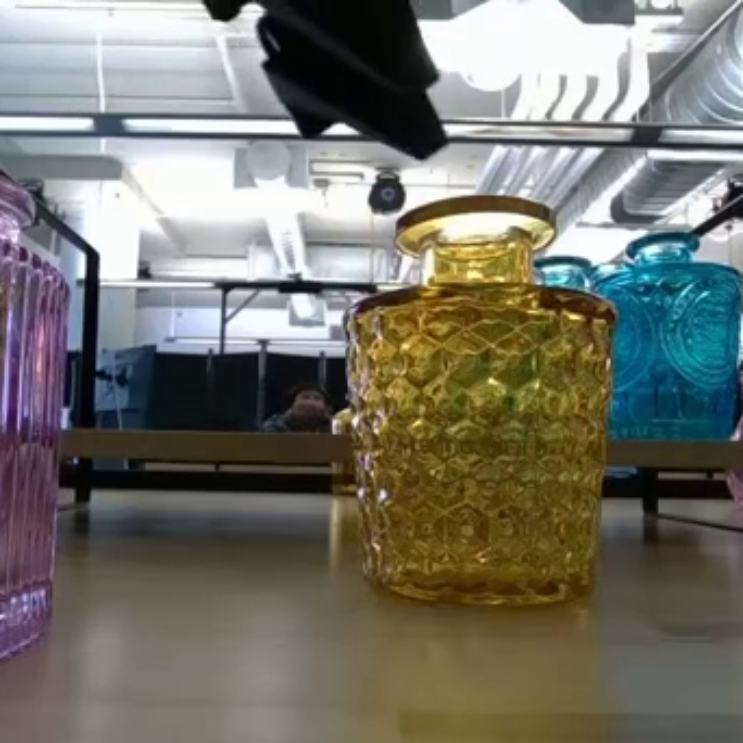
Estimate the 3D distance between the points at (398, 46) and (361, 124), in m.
0.048
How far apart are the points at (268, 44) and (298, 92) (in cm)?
3.1
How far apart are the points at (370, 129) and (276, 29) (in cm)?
5.7
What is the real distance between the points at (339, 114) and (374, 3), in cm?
5.6
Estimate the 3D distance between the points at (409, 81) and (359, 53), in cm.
1.6
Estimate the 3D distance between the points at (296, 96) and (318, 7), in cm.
6.7
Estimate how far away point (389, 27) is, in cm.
18.9
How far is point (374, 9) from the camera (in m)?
0.189
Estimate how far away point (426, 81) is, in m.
0.190
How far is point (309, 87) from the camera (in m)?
0.242
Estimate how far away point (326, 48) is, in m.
0.198
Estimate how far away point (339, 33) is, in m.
0.191
